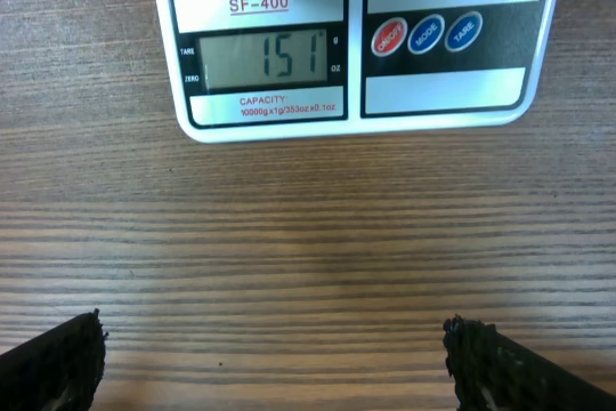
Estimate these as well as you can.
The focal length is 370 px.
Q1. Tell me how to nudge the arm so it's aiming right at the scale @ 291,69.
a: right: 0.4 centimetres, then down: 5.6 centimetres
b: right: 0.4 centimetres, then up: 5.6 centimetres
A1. b: right: 0.4 centimetres, then up: 5.6 centimetres

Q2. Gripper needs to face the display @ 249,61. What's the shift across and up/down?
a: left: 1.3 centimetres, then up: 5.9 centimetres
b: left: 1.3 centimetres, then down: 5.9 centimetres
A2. a: left: 1.3 centimetres, then up: 5.9 centimetres

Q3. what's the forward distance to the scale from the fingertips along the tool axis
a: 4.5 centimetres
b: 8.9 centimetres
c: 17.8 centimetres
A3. b: 8.9 centimetres

